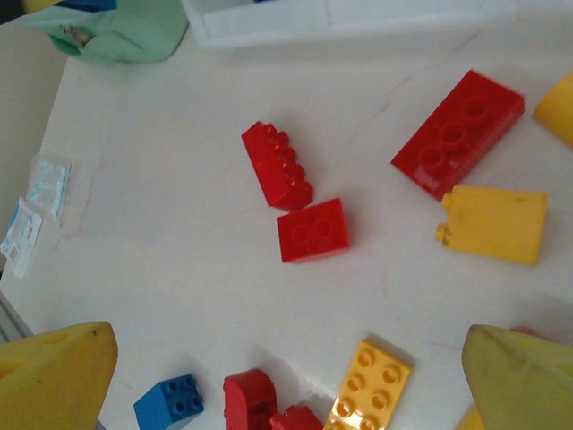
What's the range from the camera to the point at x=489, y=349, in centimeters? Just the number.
8.3
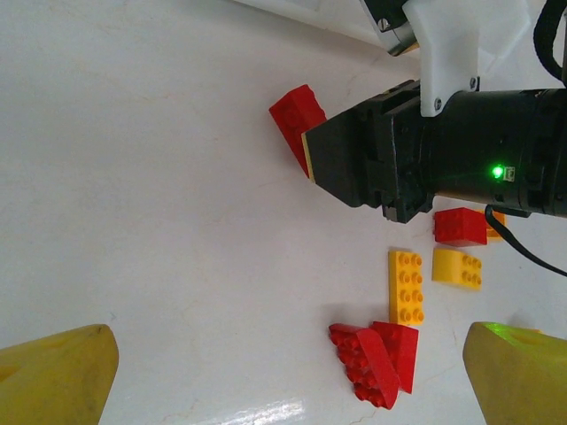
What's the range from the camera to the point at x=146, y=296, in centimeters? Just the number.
20.5
